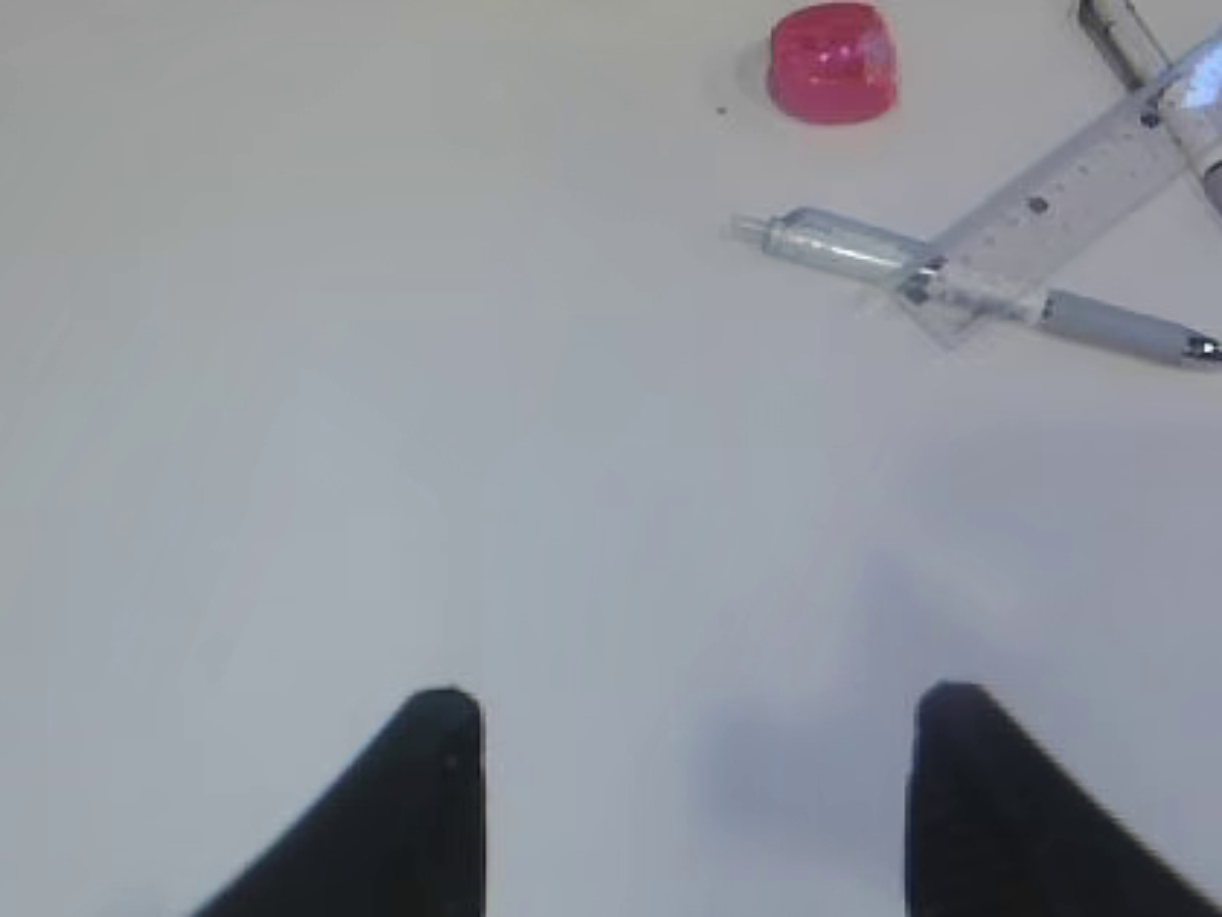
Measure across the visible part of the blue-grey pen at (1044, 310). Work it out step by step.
Real size: about 14.0 cm
Opposite edges: (745, 215), (1208, 363)
Size in the image = sqrt((1208 - 745)^2 + (363 - 215)^2) = 486 px
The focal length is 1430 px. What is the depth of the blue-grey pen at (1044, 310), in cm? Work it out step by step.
Depth = focal length * real size / size in the image = 1430 * 14.0 / 486 = 41.2 cm
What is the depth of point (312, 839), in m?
0.09
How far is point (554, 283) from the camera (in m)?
0.42
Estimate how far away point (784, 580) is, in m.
0.38
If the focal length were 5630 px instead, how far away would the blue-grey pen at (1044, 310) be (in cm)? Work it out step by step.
Depth = focal length * real size / size in the image = 5630 * 14.0 / 486 = 162.2 cm
